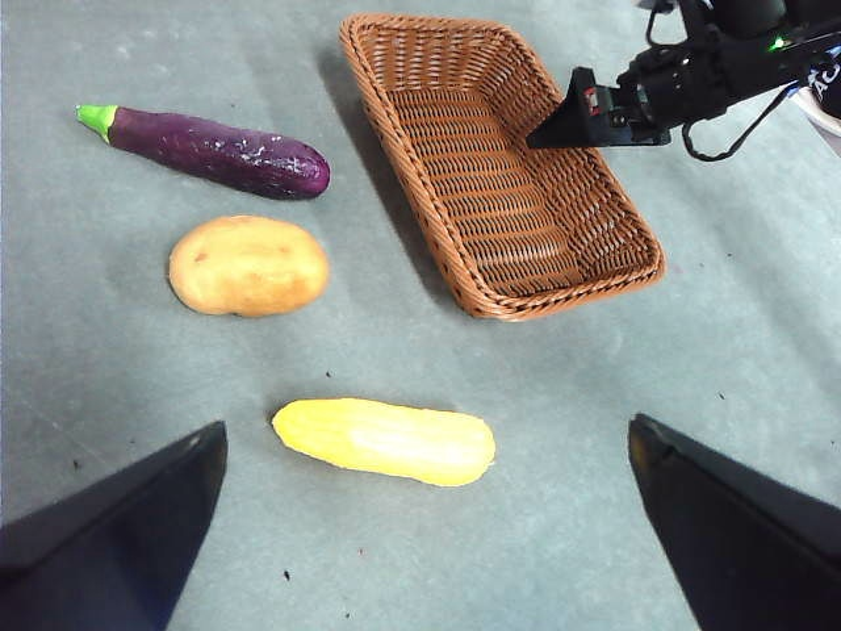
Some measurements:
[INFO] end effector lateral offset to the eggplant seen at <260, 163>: 12 centimetres to the left
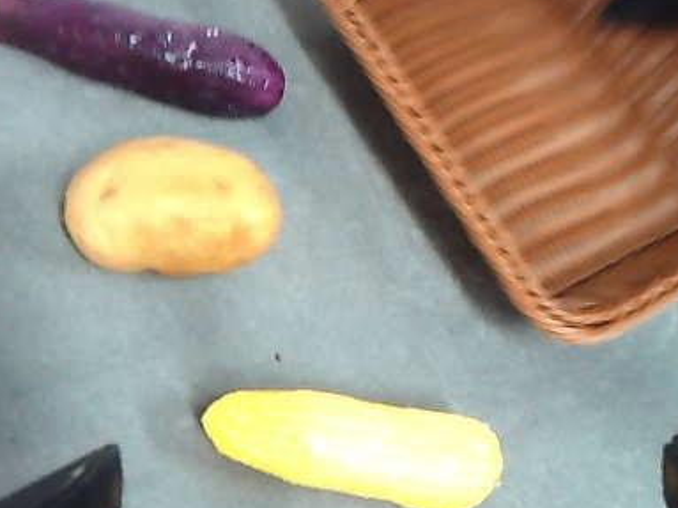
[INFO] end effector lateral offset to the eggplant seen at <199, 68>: 10 centimetres to the left
